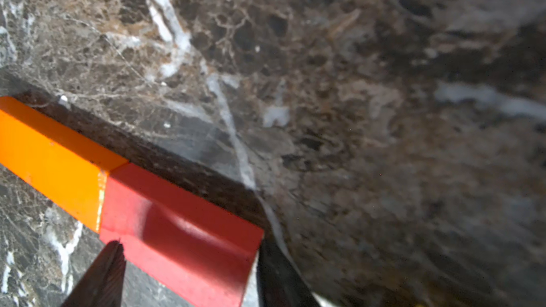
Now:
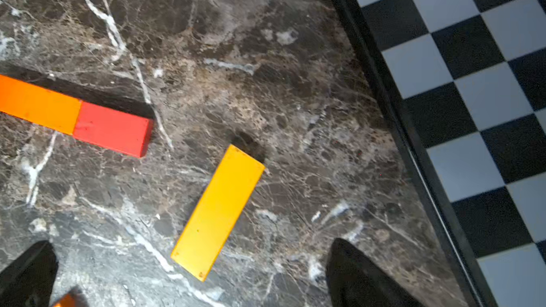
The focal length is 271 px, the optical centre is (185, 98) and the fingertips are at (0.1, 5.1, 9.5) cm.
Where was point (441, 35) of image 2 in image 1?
out of view
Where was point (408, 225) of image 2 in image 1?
out of view
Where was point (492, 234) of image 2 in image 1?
out of view
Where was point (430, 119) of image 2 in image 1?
out of view
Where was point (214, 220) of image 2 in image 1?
out of view
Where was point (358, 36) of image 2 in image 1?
out of view
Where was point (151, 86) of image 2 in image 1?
[257, 148]
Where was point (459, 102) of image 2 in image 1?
out of view
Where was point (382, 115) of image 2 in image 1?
out of view
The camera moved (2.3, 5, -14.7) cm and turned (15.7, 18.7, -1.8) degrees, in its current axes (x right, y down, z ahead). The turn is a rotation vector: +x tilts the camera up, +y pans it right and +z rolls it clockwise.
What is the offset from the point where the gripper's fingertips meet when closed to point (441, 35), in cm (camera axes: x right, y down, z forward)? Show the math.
Same point in image 1: out of view, so can't triangulate
Depth ~ 17.7 cm
Right of the camera ~ 16.8 cm
Down from the camera ~ -3.9 cm
Offset = (right, down, depth) - fingertips = (16.8, -3.9, 17.7) - (0.1, 5.1, 9.5) = (16.7, -9.0, 8.2) cm
Between the fingers? no
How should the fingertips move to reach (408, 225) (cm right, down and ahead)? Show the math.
Same point in image 1: out of view, so can't triangulate
Depth ~ 19.3 cm
Right of the camera ~ 16.0 cm
Down from the camera ~ 8.5 cm
Offset = (right, down, depth) - fingertips = (16.0, 8.5, 19.3) - (0.1, 5.1, 9.5) = (15.9, 3.4, 9.8) cm
Between the fingers? no
